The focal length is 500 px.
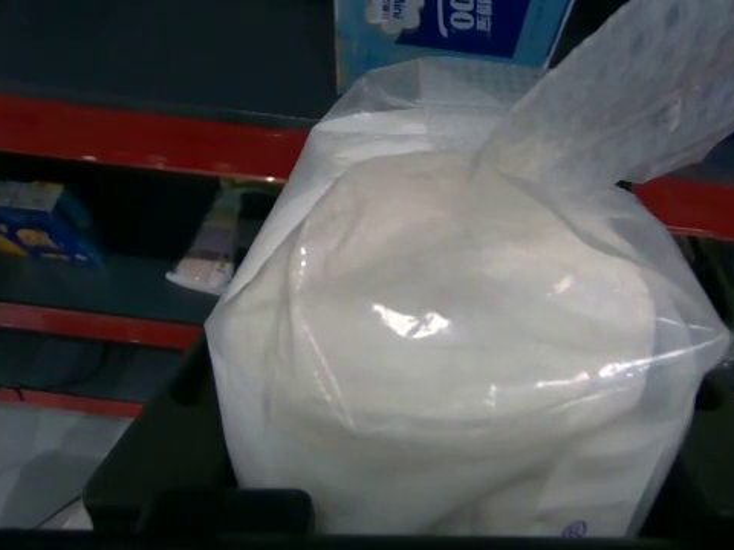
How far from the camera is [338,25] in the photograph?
28.5cm

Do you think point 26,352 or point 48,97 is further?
point 26,352

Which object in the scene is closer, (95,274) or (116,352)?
(95,274)

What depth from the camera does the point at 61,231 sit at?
26.26 inches

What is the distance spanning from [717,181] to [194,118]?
35.4 centimetres

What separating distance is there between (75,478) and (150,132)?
3.248ft

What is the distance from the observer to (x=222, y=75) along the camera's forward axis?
1.167 ft

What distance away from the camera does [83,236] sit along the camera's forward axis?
2.290ft

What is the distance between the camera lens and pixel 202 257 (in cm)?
73.1

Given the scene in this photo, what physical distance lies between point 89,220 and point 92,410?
559 mm

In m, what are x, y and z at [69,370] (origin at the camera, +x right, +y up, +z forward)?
(-0.624, -0.201, 1.065)

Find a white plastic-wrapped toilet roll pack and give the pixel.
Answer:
(464, 336)

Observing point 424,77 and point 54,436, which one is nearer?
point 424,77

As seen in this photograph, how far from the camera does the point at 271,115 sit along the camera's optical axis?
1.113ft

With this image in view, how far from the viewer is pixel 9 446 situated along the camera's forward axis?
3.528 ft

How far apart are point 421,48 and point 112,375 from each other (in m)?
1.017

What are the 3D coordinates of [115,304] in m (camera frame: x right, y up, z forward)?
(-0.361, -0.043, 0.728)

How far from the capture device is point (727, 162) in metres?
0.329
